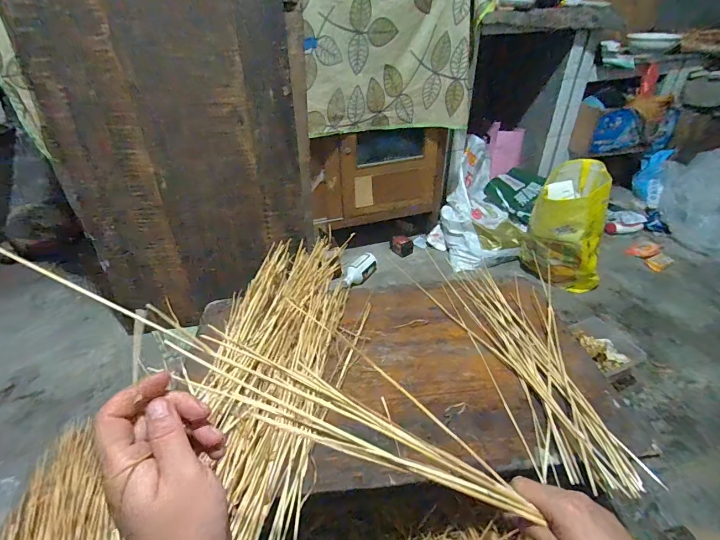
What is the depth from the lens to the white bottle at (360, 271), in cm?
136.3
